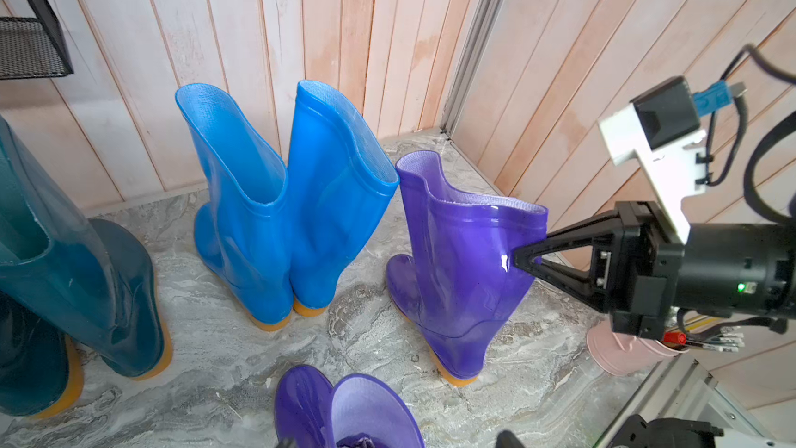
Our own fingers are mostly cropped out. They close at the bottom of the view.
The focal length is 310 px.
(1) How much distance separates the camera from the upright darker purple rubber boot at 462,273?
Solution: 29.6 cm
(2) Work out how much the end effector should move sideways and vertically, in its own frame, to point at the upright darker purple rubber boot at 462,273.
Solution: Right 6.1 cm, down 4.9 cm
